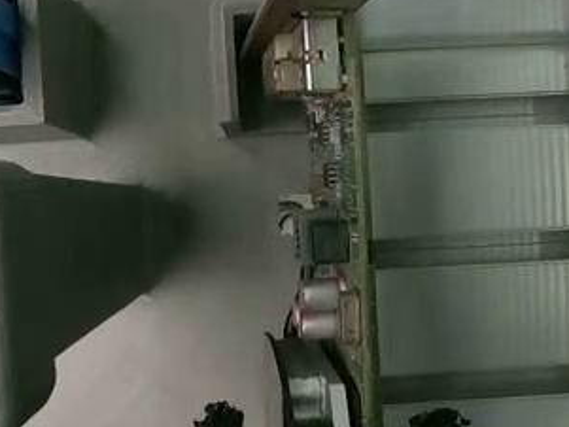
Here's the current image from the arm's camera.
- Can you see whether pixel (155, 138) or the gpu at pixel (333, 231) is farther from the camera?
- Pixel (155, 138).
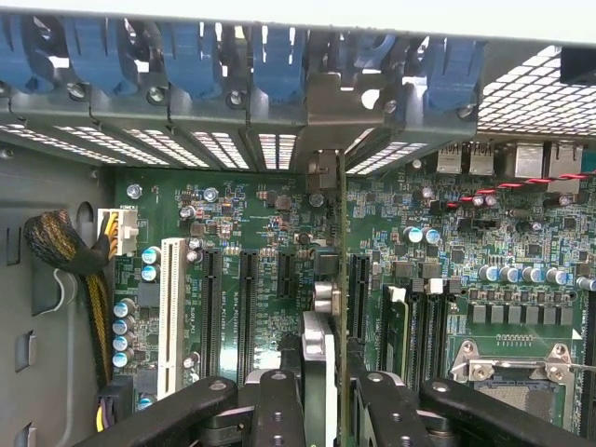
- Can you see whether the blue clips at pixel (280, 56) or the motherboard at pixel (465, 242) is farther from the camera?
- The motherboard.
